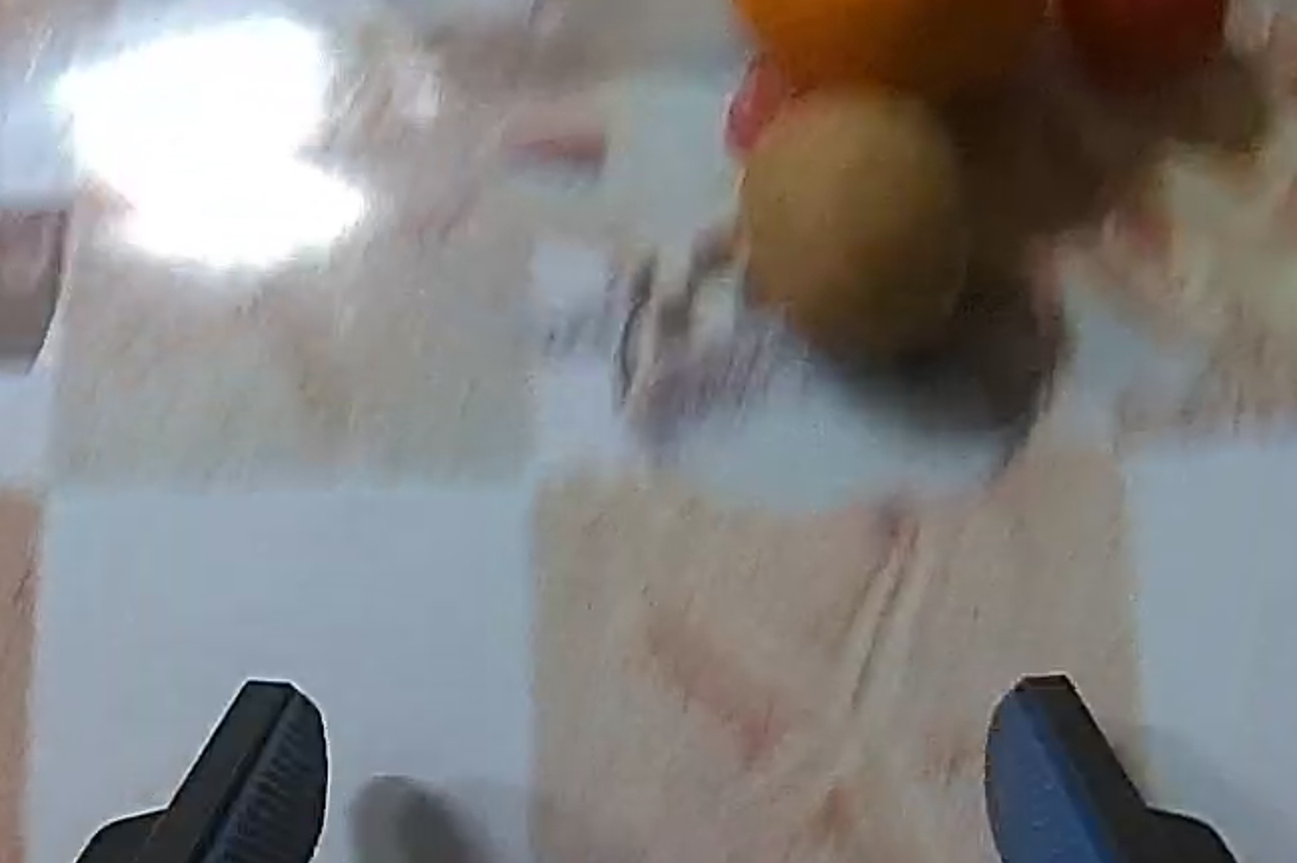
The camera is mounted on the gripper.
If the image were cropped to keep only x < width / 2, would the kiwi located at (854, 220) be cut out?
yes
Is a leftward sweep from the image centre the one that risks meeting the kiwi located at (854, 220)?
no
